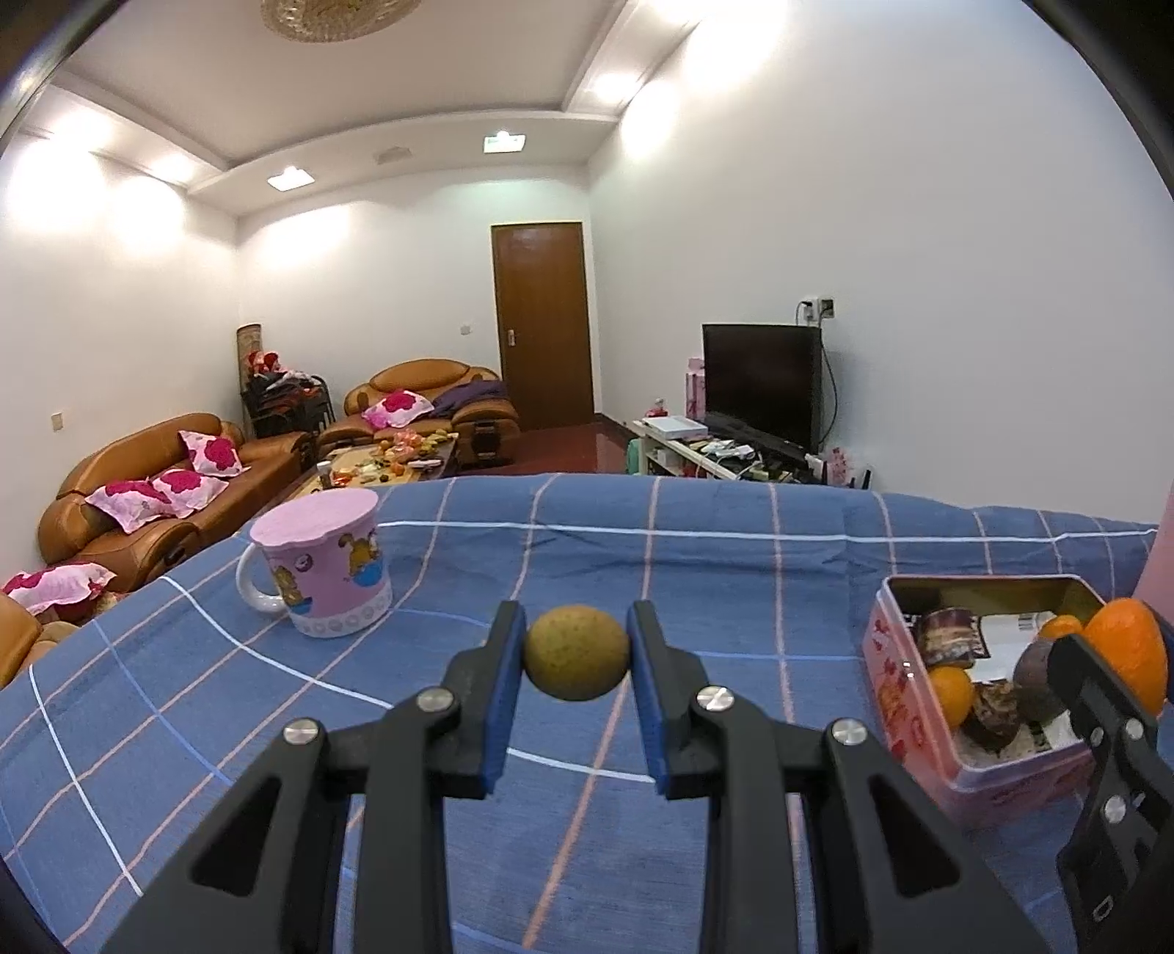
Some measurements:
Q1. In a depth visualization where nearer surfaces are drawn brighter, which would appear darker, the pink lidded mug or the small yellow-green round fruit at (576, 653)?
A1. the pink lidded mug

Q2. If someone said the pink lidded mug is farther from the camera than the small yellow-green round fruit at (576, 653), would they be right or wrong?
A2. right

Q3. Which side of the small yellow-green round fruit at (576, 653), left or right in the camera view, faces away from the pink lidded mug?
A3. right

Q4. If the pink lidded mug were pushed straight away from the small yellow-green round fruit at (576, 653), which way would it move from the camera's view, left or right?
A4. left

Q5. If one arm comes in from the left edge of the photo and another from the right, which arm is farther from the pink tin box at (910, 723), left or right?
A5. left

